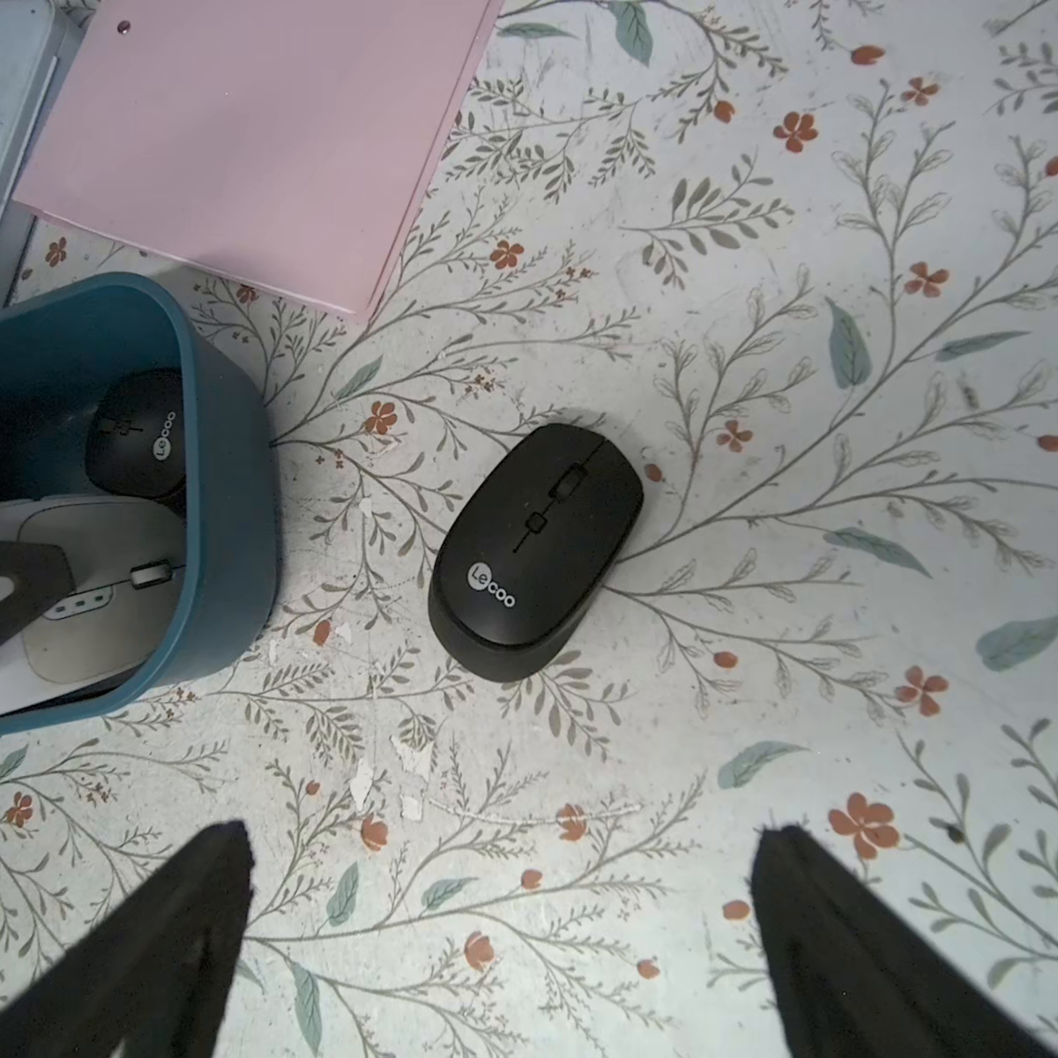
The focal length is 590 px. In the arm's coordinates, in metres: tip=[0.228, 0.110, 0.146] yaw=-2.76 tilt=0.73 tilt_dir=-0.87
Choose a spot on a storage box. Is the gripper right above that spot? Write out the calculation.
Storage box: pixel (237, 514)
Where the gripper would land: (608, 746)
Error right in the picture ≈ -0.139 m
Error up in the picture ≈ 0.081 m
Picture right, in the arm's axes = (cos(yaw), sin(yaw)) = (cos(-2.76), sin(-2.76)) = (-0.928, -0.372)
Picture up, in the arm's axes = (-sin(yaw), cos(yaw)) = (0.372, -0.928)
Move = error right · picture right + error up · picture up = -0.139 · (-0.928, -0.372) + 0.081 · (0.372, -0.928) = (0.159, -0.023) m
Target = tip + move = (0.228, 0.110) + (0.159, -0.023) = (0.387, 0.087) m
Distance to move = √(0.159² + (-0.023)²) = 0.161 m
Lined up (within 0.02 m)? 0.161 ≥ 0.02, so no
